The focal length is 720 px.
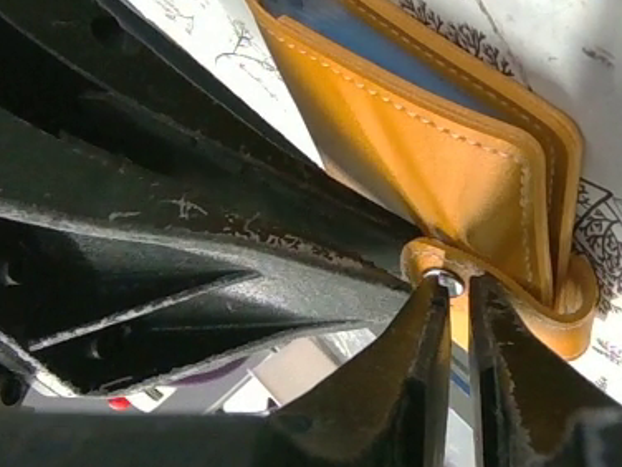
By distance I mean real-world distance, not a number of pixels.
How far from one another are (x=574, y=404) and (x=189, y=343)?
11.1cm

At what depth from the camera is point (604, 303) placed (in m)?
0.14

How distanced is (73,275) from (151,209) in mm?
33

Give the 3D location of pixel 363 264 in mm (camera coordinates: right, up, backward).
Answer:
(11, -6, -150)

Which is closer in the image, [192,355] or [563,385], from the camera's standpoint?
[563,385]

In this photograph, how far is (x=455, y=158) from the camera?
4.78 inches

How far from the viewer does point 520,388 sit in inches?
3.33

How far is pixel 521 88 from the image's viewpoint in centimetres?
11.3

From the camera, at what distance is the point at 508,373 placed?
91mm

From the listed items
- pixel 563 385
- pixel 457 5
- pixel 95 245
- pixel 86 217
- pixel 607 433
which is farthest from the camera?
pixel 95 245

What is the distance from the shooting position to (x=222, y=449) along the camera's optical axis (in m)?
0.04

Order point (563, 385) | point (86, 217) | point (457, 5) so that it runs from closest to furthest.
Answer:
1. point (563, 385)
2. point (457, 5)
3. point (86, 217)

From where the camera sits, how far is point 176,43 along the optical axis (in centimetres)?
30.0

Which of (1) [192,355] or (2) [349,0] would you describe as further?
(1) [192,355]

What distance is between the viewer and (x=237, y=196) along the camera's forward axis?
0.16m

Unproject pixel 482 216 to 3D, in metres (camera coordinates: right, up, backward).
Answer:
(0.031, 0.003, -0.129)

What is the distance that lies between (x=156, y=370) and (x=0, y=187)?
0.06 m

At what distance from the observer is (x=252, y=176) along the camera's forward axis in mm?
153

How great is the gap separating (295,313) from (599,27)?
3.75 inches

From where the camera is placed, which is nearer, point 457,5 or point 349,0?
point 457,5

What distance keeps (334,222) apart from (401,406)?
76 mm

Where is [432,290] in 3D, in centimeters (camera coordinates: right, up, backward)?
(2.3, -1.1, -13.3)
